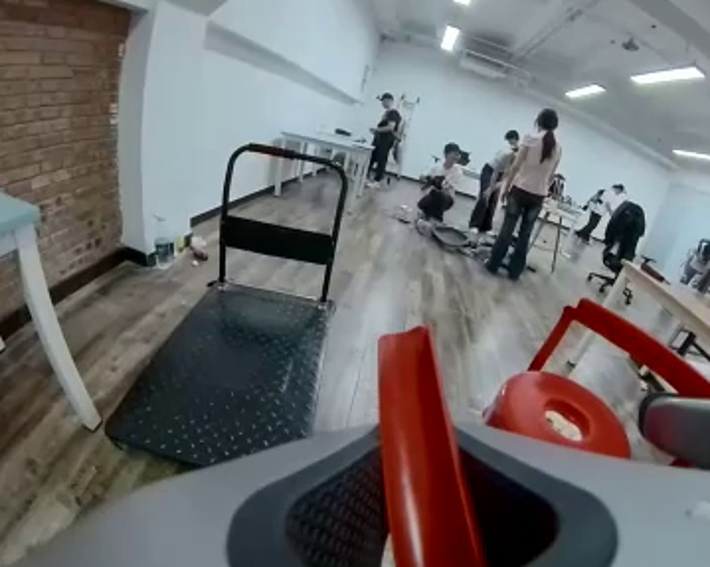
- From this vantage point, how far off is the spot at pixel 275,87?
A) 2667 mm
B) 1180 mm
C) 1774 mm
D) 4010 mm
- A)
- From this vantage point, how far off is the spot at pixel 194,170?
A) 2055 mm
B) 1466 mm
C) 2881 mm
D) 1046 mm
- A)
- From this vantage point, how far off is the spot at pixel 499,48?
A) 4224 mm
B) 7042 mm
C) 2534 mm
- A)
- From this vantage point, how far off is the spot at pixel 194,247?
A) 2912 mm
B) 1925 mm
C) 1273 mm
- B)
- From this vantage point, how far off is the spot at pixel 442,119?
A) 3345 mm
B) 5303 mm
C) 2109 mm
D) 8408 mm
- B)
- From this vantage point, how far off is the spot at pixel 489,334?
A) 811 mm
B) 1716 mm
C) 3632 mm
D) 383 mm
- B)
